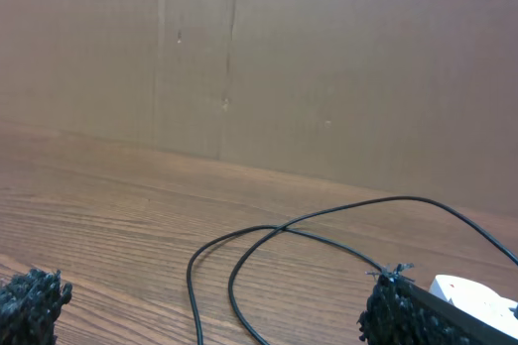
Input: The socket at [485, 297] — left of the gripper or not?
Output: no
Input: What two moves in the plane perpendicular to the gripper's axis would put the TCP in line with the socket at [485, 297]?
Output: 0.274 m to the right; 0.185 m down
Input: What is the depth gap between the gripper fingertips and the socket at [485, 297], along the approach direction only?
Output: 0.174 m
